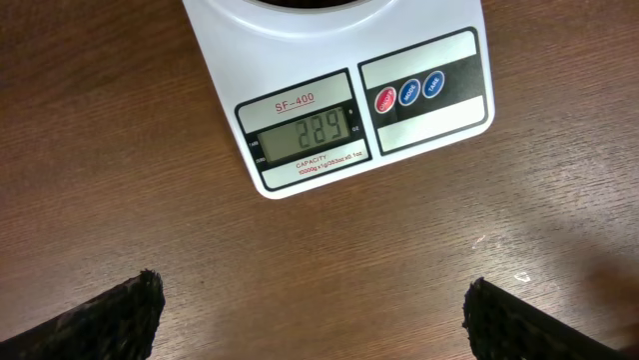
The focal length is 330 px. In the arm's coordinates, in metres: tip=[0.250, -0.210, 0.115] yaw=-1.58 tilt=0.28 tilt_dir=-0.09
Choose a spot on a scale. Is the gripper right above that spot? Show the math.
Scale: at (353, 83)
Going straight down, the gripper lands at: (314, 197)
Gap right in the picture ≈ 0.021 m
Gap up in the picture ≈ 0.072 m
Picture right, in the arm's axes = (cos(yaw), sin(yaw)) = (cos(-1.58), sin(-1.58)) = (-0.009, -1.000)
Picture up, in the arm's axes = (-sin(yaw), cos(yaw)) = (1.000, -0.009)
Move = gap right × picture right + gap up × picture up = 0.021 × (-0.009, -1.000) + 0.072 × (1.000, -0.009) = (0.072, -0.022) m
Goal = tip + move = (0.250, -0.210) + (0.072, -0.022) = (0.322, -0.232) m
Distance to move = √(0.072² + (-0.022)²) = 0.075 m
Lined up (within 0.02 m)? 0.075 ≥ 0.02, so no
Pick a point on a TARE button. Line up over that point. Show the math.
TARE button: at (433, 83)
Going straight down, the gripper lands at: (314, 197)
Gap right in the picture ≈ 0.067 m
Gap up in the picture ≈ 0.073 m
Picture right, in the arm's axes = (cos(yaw), sin(yaw)) = (cos(-1.58), sin(-1.58)) = (-0.009, -1.000)
Picture up, in the arm's axes = (-sin(yaw), cos(yaw)) = (1.000, -0.009)
Move = gap right × picture right + gap up × picture up = 0.067 × (-0.009, -1.000) + 0.073 × (1.000, -0.009) = (0.072, -0.068) m
Goal = tip + move = (0.250, -0.210) + (0.072, -0.068) = (0.322, -0.278) m
Distance to move = √(0.072² + (-0.068)²) = 0.099 m
Lined up already (within 0.02 m)? 0.099 ≥ 0.02, so no
